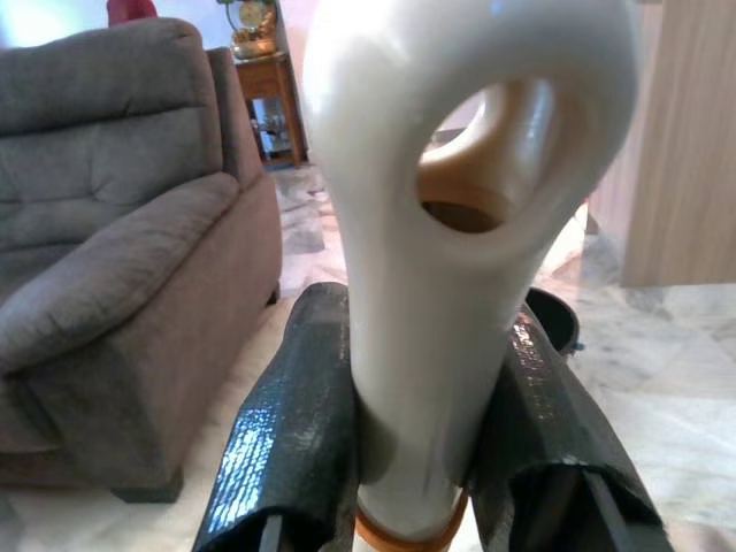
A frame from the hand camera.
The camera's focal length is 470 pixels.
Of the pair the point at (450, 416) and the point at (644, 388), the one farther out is the point at (644, 388).
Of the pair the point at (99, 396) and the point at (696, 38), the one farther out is the point at (696, 38).
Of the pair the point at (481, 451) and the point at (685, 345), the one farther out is the point at (685, 345).
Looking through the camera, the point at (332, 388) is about 62mm away.
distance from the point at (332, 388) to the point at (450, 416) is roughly 16mm
